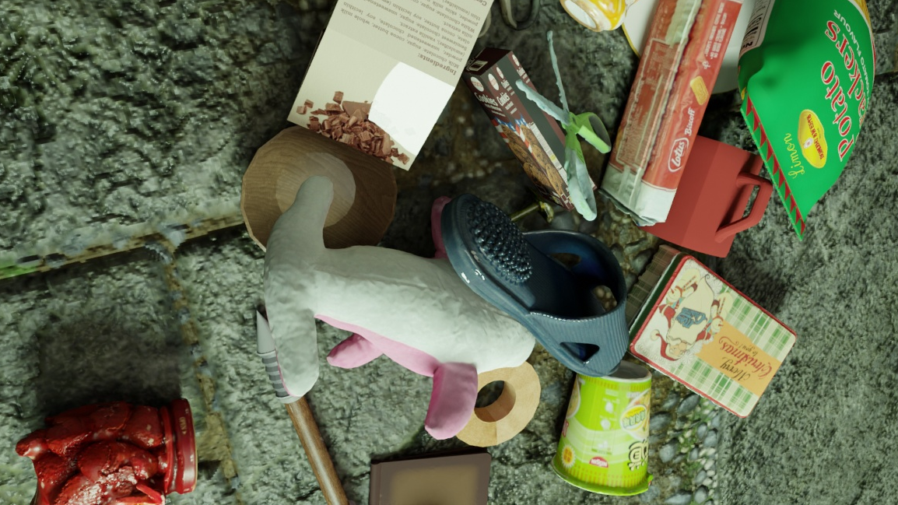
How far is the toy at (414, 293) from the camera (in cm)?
55.3
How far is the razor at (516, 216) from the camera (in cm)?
62.0
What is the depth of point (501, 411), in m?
0.65
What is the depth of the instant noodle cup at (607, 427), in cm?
69.8
